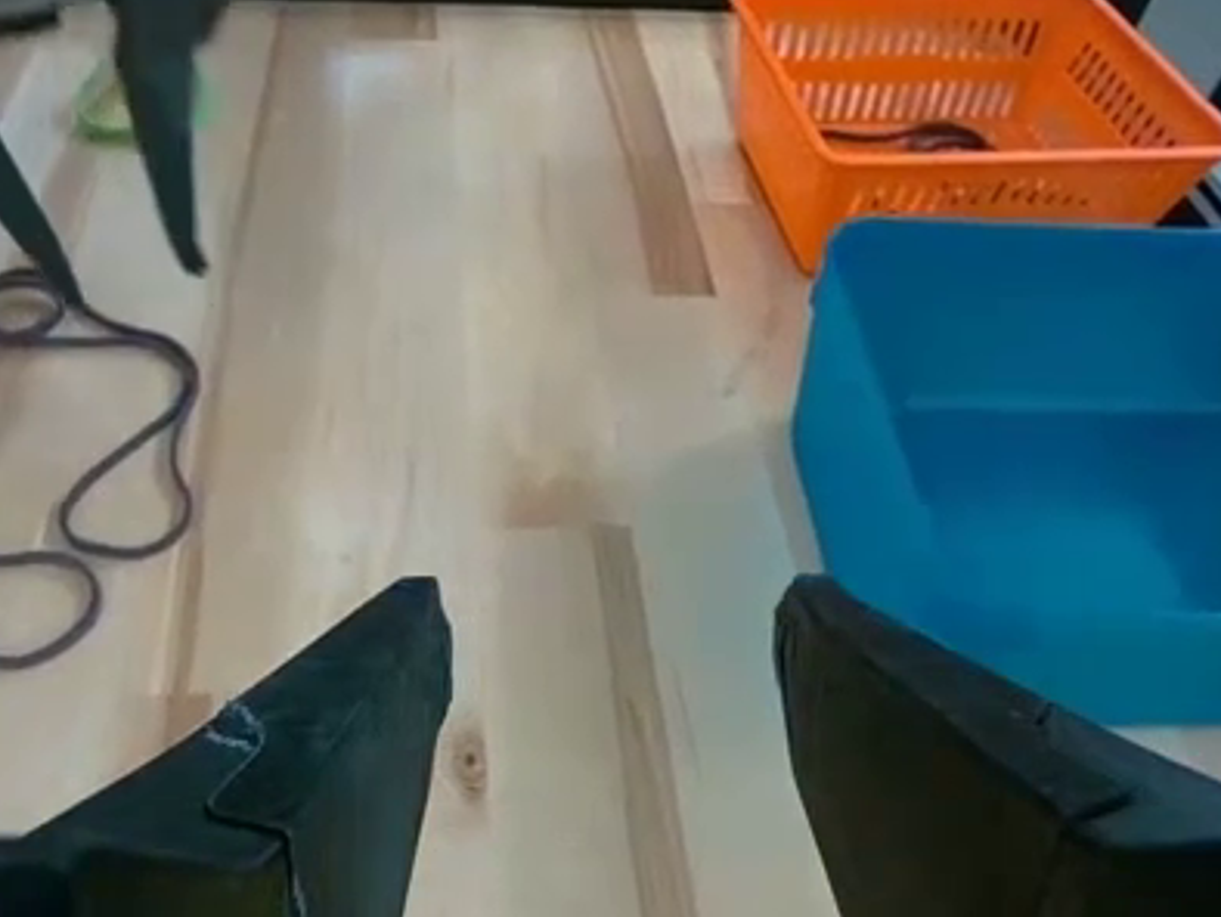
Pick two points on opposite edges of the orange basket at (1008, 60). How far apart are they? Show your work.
Physical size: about 15.9 cm
Edges: (739, 131), (1212, 108)
Apparent size = sqrt((1212 - 739)^2 + (131 - 108)^2) = 474 px
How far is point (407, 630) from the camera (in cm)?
8.9
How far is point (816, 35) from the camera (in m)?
0.391
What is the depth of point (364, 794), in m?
0.072
